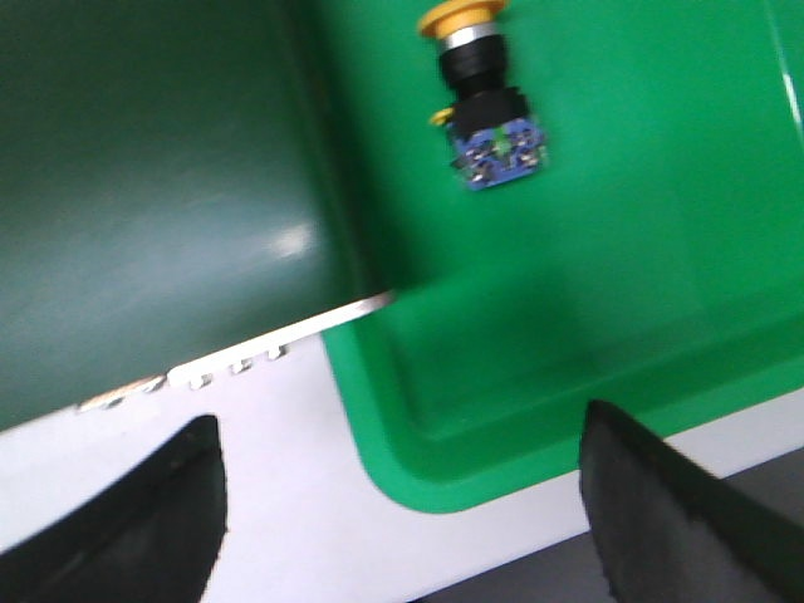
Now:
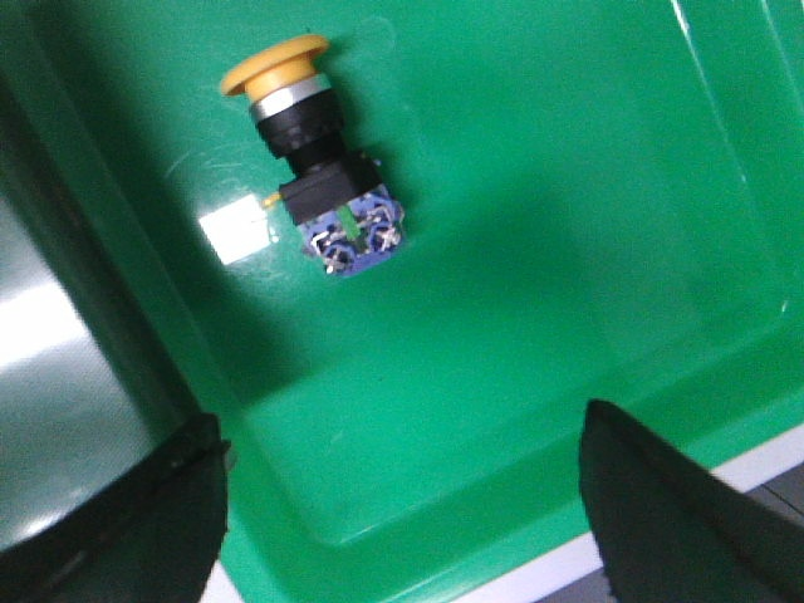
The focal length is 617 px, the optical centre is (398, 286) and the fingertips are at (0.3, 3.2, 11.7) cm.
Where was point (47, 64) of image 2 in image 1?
out of view
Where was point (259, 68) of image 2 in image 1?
[452, 9]
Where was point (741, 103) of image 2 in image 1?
out of view
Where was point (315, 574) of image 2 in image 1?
[415, 449]
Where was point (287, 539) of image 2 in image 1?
[395, 414]
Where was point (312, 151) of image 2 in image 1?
[479, 83]
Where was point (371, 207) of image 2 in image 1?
[520, 130]
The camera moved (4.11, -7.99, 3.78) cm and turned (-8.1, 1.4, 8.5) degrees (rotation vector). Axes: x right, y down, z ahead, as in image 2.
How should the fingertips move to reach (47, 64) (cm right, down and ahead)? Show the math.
Match in image 1: out of view, so can't triangulate
Depth by eye ~ 21.0 cm
Right of the camera ~ -11.8 cm
Down from the camera ~ -7.5 cm
Offset = (right, down, depth) - fingertips = (-11.8, -7.5, 21.0) - (0.3, 3.2, 11.7) = (-12.1, -10.7, 9.3) cm
Between the fingers? no
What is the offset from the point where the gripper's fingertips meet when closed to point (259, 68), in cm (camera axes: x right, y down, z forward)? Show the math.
Match in image 1: (452, 9)
Lens distortion: small
Corrected for the turn = (452, 9) rotated by (8.1, -1.4, -8.5) degrees = (389, -107)
Disparity in y = -107 - 68 = -175 px
Pixels from centre = -107 - 286 = -393 px
Depth = (focal length * move down - pixels from centre * move ahead) / disparity = (617 * (-7.99) - (-393) * 3.78) / (-175) = (-4929.83 - (-1485.54)) / (-175) = -3444.29 / (-175) = 19.7 cm
Right of the camera = (x - centre x) * depth / focal length = (259 - 398) * 19.7 / 617 = -4.4 cm
Down from the camera = (y - centre y) * depth / focal length = (68 - 286) * 19.7 / 617 = -7.0 cm
Offset = (right, down, depth) - fingertips = (-4.4, -7.0, 19.7) - (0.3, 3.2, 11.7) = (-4.7, -10.2, 8.0) cm
Between the fingers? no
